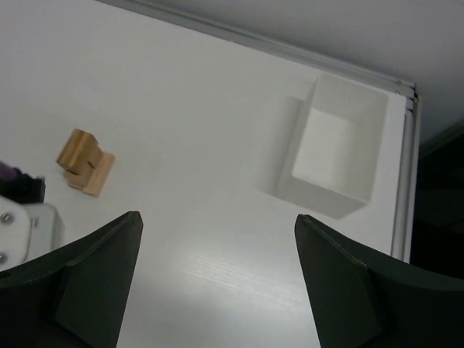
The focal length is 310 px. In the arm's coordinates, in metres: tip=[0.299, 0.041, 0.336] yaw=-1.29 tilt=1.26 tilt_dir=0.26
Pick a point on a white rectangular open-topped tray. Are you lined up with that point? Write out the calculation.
White rectangular open-topped tray: at (320, 197)
Going straight down, the gripper lands at: (202, 278)
Error right in the picture ≈ 0.176 m
Error up in the picture ≈ 0.112 m
Picture right, in the arm's axes = (cos(yaw), sin(yaw)) = (cos(-1.29), sin(-1.29)) = (0.277, -0.961)
Picture up, in the arm's axes = (-sin(yaw), cos(yaw)) = (0.961, 0.277)
Move = error right × picture right + error up × picture up = 0.176 × (0.277, -0.961) + 0.112 × (0.961, 0.277) = (0.156, -0.138) m
Target = tip + move = (0.299, 0.041) + (0.156, -0.138) = (0.455, -0.097) m
Length of the move = √(0.156² + (-0.138)²) = 0.208 m
Lined up (within 0.02 m)? 0.208 ≥ 0.02, so no
